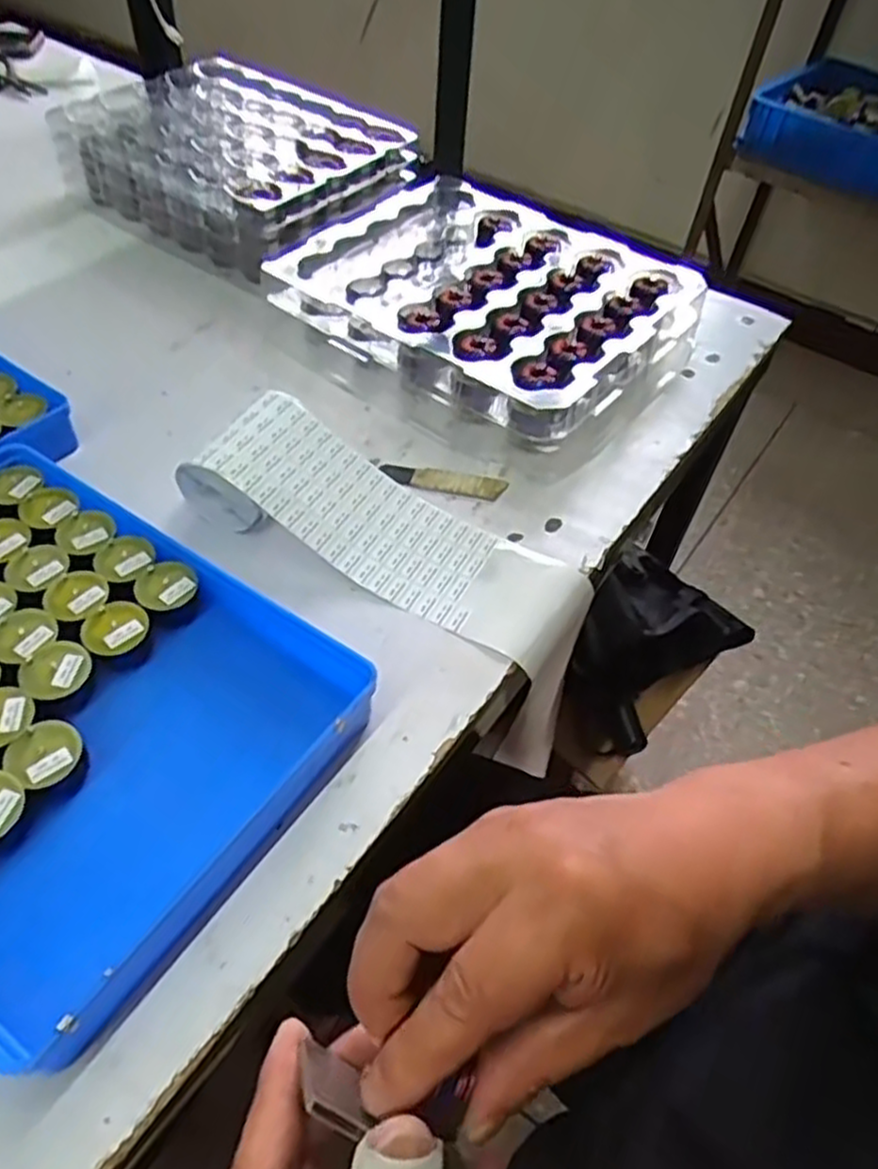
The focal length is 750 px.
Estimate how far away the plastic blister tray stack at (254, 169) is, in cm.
78.7
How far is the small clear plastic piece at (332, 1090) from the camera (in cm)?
24.5
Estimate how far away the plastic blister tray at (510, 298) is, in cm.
66.2
